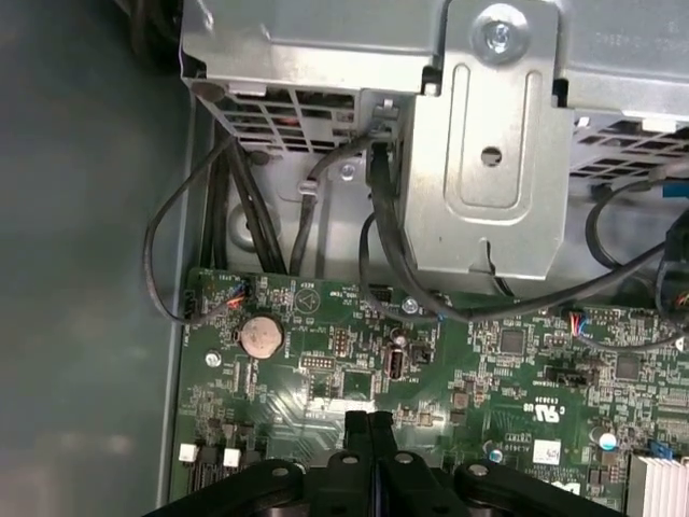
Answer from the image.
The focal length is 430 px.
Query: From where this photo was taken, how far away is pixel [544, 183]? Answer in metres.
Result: ~0.127 metres
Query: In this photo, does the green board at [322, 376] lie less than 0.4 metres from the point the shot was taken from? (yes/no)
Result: yes
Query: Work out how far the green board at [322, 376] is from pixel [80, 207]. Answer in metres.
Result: ~0.130 metres
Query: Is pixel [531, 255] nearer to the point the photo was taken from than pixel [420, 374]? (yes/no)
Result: yes
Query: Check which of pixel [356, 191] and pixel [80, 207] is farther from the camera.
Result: pixel [356, 191]
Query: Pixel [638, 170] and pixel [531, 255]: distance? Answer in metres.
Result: ~0.108 metres
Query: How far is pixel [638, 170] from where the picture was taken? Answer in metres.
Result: ~0.191 metres
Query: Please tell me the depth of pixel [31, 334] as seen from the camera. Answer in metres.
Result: ~0.113 metres
